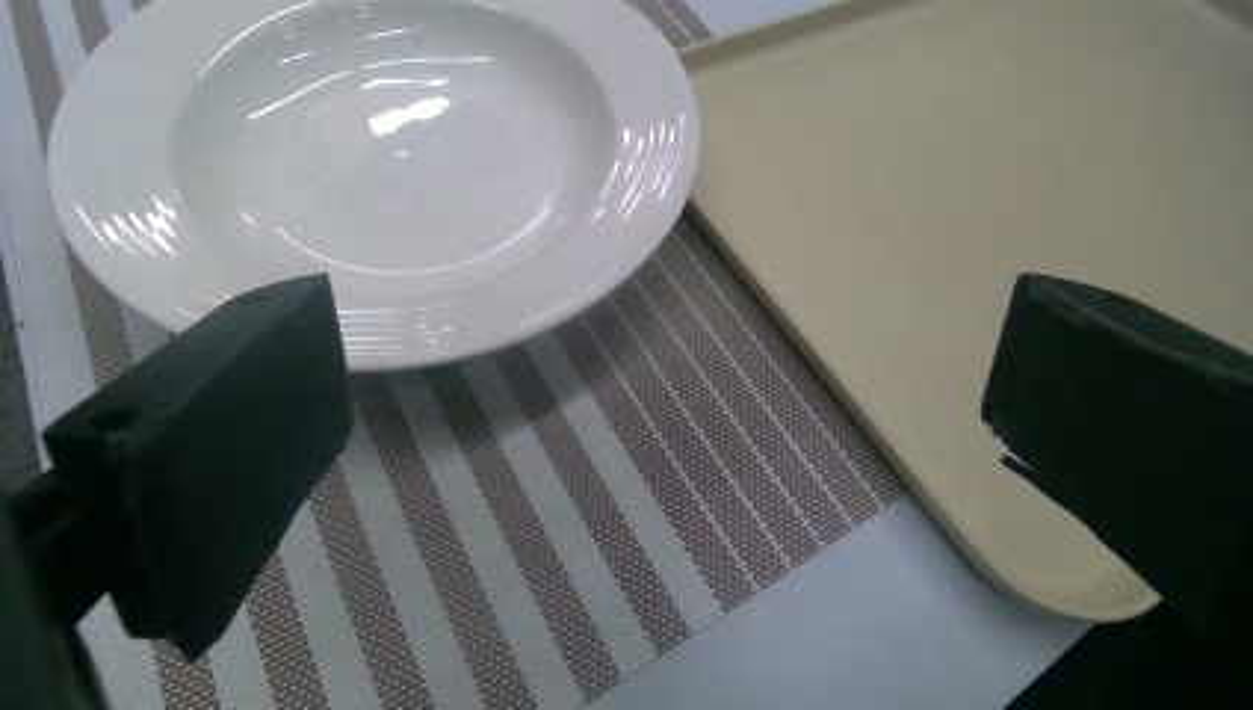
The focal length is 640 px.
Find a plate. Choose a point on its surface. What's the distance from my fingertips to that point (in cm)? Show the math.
Where the fingertips would meet: at (655, 327), depth ≈ 10.8 cm
Plate: at (367, 164), depth ≈ 24.7 cm
Forward = object depth - fingertip depth = 24.7 - 10.8 = 13.9 cm
Right of the fingertips ≈ -10.5 cm
Down from the fingertips ≈ -6.9 cm
Distance = sqrt(forward^2 + right^2 + down^2) = sqrt(13.9^2 + (-10.5)^2 + (-6.9)^2) = 18.7 cm
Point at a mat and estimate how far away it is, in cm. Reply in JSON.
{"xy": [592, 501], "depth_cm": 19.5}
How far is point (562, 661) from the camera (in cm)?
17.2
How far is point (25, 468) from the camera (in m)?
0.18
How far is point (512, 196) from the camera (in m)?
0.25
